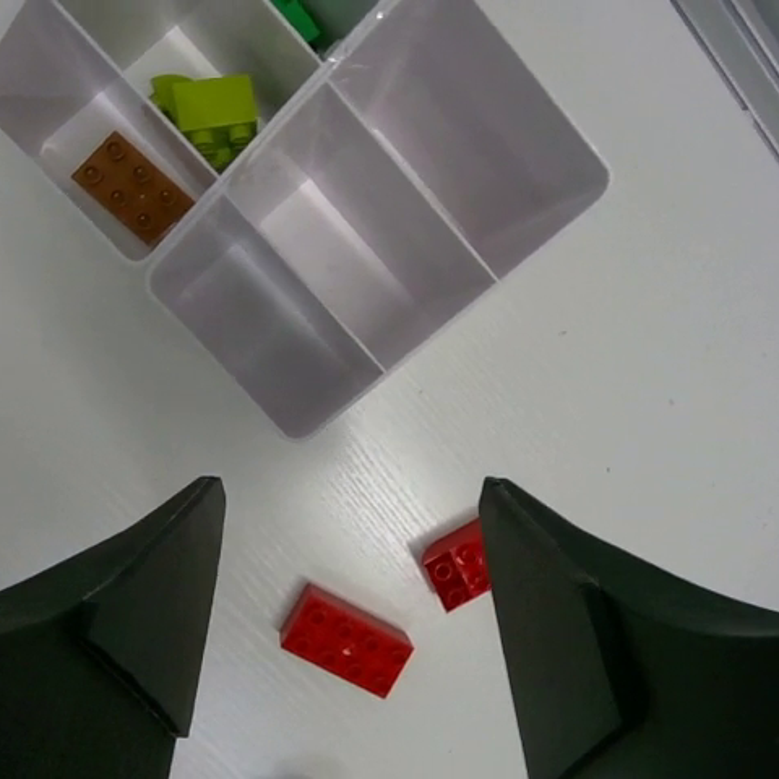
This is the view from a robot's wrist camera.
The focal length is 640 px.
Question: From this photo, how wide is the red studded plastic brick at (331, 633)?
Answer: 3.4 centimeters

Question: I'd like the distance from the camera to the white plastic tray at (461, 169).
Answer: 29.4 centimeters

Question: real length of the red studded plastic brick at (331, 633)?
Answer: 6.6 centimeters

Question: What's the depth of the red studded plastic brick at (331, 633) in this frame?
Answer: 32.7 centimeters

